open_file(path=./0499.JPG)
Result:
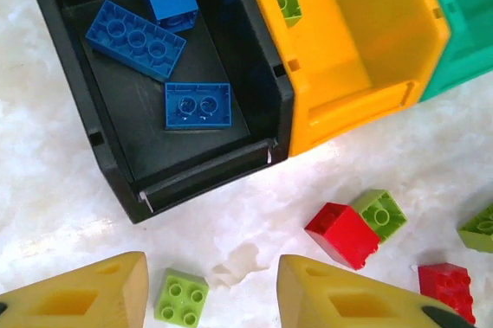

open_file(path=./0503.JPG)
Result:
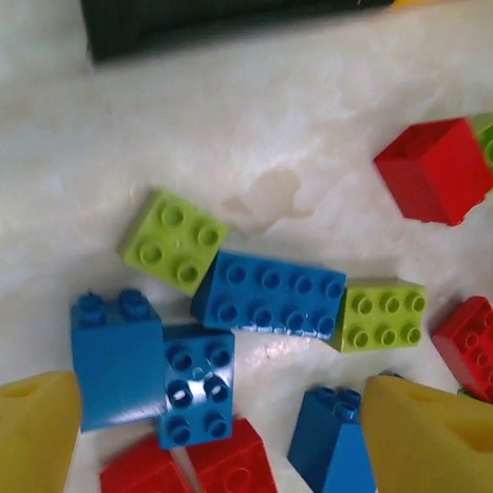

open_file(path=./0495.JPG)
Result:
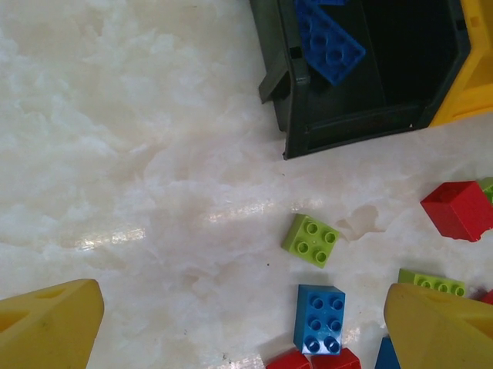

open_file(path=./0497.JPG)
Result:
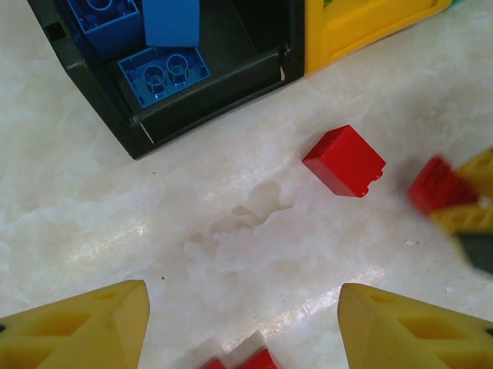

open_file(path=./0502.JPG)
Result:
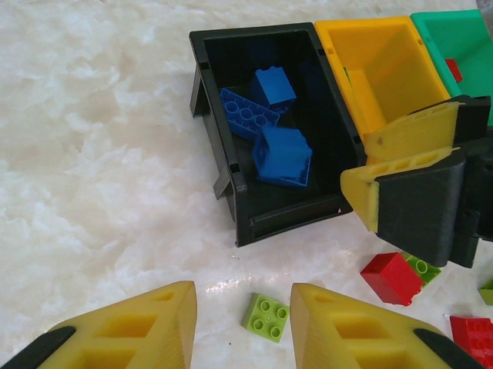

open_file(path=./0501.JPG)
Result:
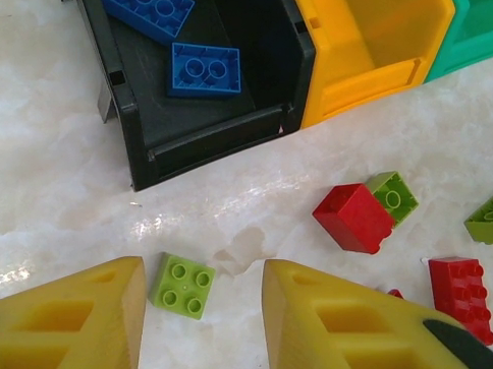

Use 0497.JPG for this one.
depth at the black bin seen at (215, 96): 7.0 inches.
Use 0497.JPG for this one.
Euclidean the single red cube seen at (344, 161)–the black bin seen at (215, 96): 3.7 inches.
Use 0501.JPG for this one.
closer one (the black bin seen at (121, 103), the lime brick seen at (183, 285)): The black bin.
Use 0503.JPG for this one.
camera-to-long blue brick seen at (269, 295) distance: 7.0 inches.
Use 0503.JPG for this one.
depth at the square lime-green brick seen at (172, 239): 6.2 inches.
